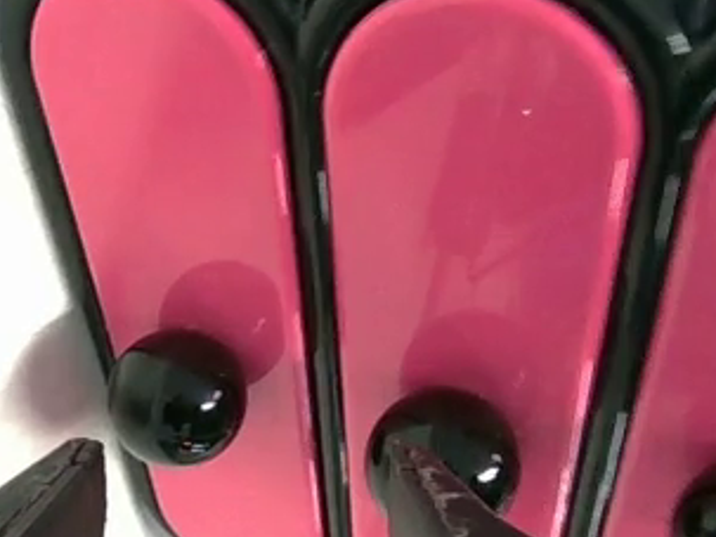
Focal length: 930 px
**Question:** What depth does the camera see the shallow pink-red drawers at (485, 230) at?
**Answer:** 159 millimetres

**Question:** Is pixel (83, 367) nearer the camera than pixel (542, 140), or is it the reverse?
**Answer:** pixel (542, 140)

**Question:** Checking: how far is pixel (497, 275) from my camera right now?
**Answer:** 163 millimetres

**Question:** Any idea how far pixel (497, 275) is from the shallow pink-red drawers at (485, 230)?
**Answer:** 9 millimetres

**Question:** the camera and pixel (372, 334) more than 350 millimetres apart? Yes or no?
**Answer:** no

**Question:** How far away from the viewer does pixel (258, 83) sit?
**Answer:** 160 millimetres

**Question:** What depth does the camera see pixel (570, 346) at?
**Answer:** 166 millimetres

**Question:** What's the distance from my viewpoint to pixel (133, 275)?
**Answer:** 196 millimetres

